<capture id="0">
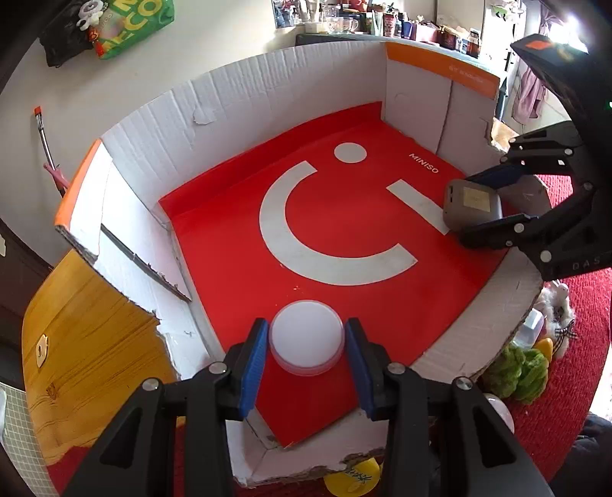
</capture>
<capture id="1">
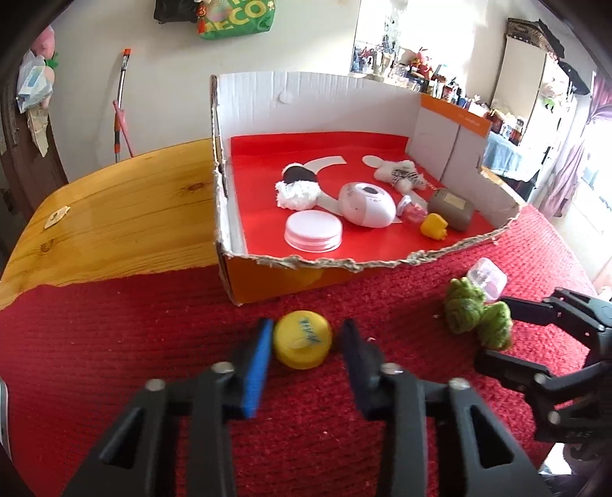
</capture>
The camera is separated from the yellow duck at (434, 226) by 17.4 centimetres.
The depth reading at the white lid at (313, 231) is 15.5 centimetres.
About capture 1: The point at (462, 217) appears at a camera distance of 18.3 centimetres.
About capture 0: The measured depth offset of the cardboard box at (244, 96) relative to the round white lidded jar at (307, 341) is 2.6 centimetres.
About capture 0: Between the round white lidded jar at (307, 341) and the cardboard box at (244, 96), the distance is 17.4 centimetres.
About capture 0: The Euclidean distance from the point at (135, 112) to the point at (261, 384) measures 19.1 centimetres.
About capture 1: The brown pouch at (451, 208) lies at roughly 18.8 centimetres from the camera.
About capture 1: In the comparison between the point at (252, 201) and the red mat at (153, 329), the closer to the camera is the red mat at (153, 329).
